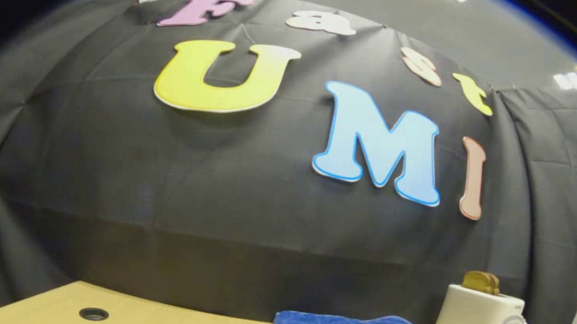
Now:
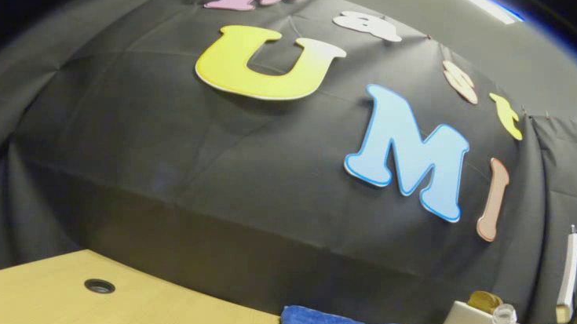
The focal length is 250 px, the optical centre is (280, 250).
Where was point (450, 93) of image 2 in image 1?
[411, 79]
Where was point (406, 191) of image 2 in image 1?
[379, 183]
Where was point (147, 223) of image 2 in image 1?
[130, 247]
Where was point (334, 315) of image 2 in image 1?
[327, 315]
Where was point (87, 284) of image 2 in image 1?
[82, 313]
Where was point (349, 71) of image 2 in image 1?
[306, 71]
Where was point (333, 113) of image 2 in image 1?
[295, 115]
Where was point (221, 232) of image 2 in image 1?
[202, 248]
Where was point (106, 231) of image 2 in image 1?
[93, 261]
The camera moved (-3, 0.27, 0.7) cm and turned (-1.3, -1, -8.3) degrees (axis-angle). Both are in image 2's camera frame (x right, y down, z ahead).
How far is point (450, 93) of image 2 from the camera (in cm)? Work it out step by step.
Match in image 1: (411, 79)
Lens distortion: too large to triangulate
Depth ~ 53.5 cm
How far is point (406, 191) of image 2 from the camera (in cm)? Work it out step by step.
Match in image 1: (379, 183)
Lens distortion: too large to triangulate
Depth ~ 54.1 cm
